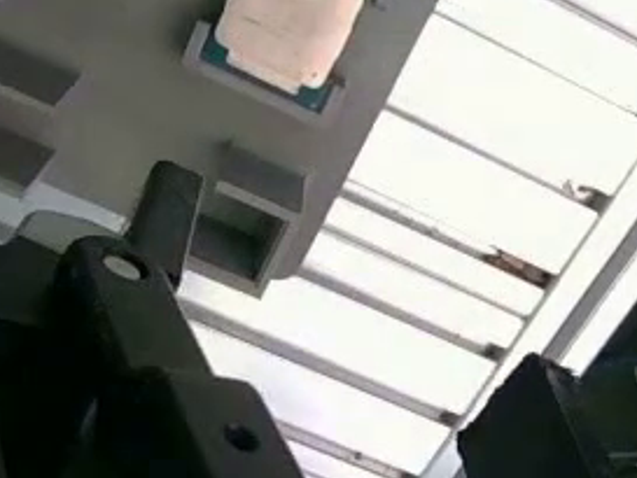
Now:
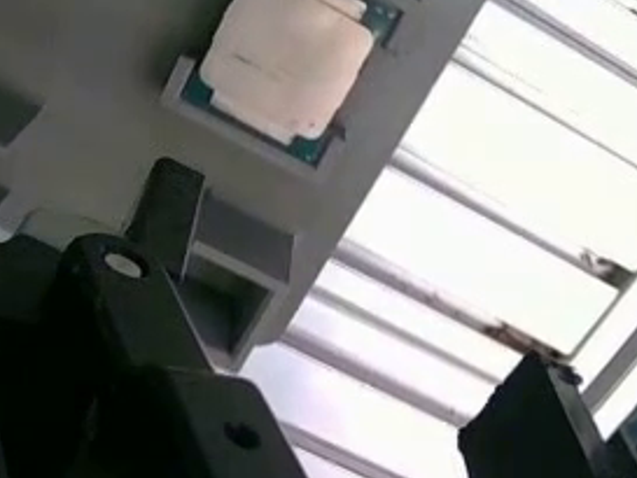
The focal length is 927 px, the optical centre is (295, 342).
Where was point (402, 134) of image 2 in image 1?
[394, 80]
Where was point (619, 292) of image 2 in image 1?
[598, 215]
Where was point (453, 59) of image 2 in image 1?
[435, 12]
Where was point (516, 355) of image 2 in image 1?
[510, 278]
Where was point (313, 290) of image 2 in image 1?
[324, 227]
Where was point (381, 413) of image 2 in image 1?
[392, 338]
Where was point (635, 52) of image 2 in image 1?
out of view
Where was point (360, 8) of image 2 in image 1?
out of view
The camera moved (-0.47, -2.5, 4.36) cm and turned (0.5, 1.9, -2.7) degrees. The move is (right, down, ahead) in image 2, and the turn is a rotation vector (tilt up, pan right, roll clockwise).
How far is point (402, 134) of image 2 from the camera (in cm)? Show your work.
Same point in image 1: (394, 80)
Lens distortion: small
Without the rotation = (394, 80) rotated by (-0.5, -1.9, 2.7) degrees = (375, 94)
Shift in y = 94 - 134 = -40 px
Pixels from centre = 94 - 342 = -248 px
Depth = (focal length × move down - pixels from centre × move ahead) / shift = (927 × (-2.5) - (-248) × 4.36) / (-40) = (-2317.5 - (-1081.28)) / (-40) = -1236.22 / (-40) = 30.9 cm
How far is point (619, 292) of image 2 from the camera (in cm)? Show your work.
Same point in image 1: (598, 215)
Lens distortion: small
Without the rotation = (598, 215) rotated by (-0.5, -1.9, 2.7) degrees = (569, 238)
Shift in y = 238 - 292 = -54 px
Pixels from centre = 238 - 342 = -104 px
Depth = (focal length × move down - pixels from centre × move ahead) / shift = (927 × (-2.5) - (-104) × 4.36) / (-54) = (-2317.5 - (-453.44)) / (-54) = -1864.06 / (-54) = 34.5 cm
